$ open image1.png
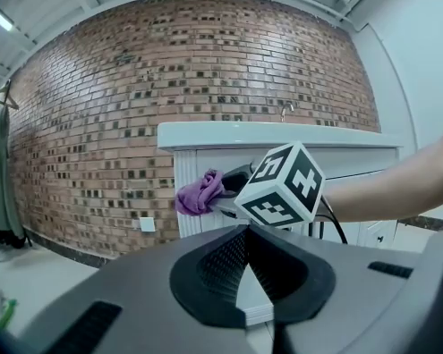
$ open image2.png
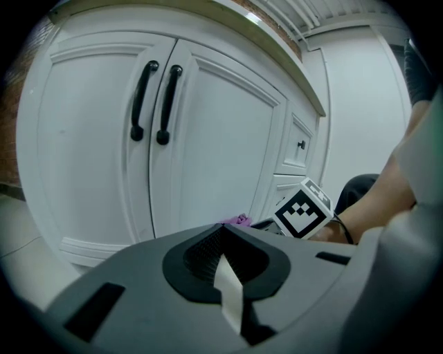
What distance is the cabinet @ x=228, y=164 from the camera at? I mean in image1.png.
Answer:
Roughly 30.1 cm.
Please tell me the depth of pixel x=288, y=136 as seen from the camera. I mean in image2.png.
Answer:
Roughly 26.9 cm.
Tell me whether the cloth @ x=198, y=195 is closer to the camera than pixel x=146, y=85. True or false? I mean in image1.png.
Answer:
True.
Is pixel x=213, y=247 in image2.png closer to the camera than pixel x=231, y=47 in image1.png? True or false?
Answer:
True.
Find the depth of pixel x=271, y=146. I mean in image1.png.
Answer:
Roughly 28.1 cm.
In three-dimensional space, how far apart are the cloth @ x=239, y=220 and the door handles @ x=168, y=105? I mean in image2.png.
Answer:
Roughly 24.1 cm.
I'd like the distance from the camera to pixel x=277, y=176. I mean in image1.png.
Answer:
Roughly 11.2 cm.
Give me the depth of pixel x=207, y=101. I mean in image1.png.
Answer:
Roughly 73.1 cm.
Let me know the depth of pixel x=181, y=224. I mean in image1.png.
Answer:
Roughly 30.7 cm.
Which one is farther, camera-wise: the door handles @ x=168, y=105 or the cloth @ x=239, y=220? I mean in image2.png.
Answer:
The cloth.
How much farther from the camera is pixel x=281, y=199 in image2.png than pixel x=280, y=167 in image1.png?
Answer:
24.0 cm.
